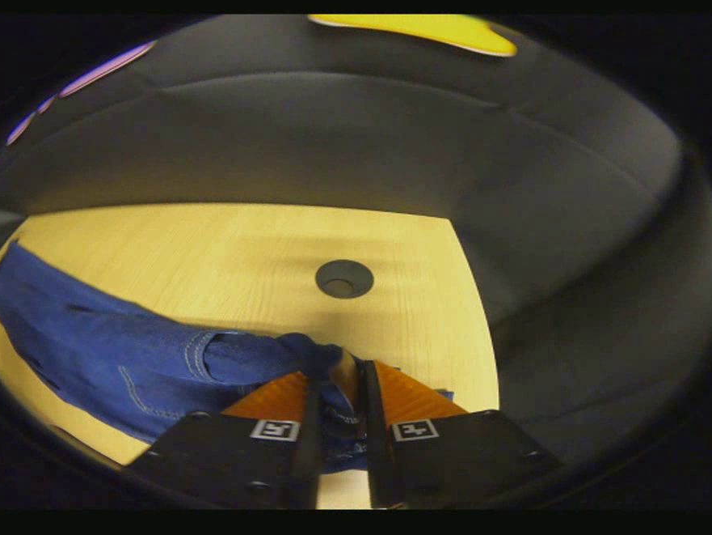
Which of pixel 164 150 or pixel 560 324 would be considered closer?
pixel 164 150

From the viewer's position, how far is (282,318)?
0.203 metres

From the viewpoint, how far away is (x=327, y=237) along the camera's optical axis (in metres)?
0.269

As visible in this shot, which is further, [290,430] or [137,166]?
[137,166]

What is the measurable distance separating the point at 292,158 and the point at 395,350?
219 millimetres

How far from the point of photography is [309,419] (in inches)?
2.91

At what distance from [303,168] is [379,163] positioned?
7.6cm

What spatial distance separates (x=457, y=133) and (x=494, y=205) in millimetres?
118

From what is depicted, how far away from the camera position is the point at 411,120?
18.1 cm

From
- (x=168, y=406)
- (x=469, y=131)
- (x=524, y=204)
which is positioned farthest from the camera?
(x=524, y=204)

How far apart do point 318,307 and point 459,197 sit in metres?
0.202

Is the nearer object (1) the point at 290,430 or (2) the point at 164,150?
(1) the point at 290,430

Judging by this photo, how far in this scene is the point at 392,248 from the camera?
0.271 m

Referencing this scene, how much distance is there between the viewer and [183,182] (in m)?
0.240

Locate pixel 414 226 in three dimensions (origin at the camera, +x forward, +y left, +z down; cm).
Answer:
(30.1, -7.1, -5.6)

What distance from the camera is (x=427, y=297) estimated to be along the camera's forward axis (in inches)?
9.37

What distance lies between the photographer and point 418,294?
0.782 ft

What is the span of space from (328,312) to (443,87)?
9.20 inches

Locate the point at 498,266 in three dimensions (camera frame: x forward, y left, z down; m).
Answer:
(0.361, -0.224, -0.002)

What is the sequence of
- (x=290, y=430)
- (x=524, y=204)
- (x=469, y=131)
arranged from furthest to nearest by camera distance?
(x=524, y=204) > (x=469, y=131) > (x=290, y=430)

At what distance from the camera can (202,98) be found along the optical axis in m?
0.143

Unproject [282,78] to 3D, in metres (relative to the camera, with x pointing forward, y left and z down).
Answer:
(0.140, 0.054, -0.166)

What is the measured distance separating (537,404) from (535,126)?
448mm
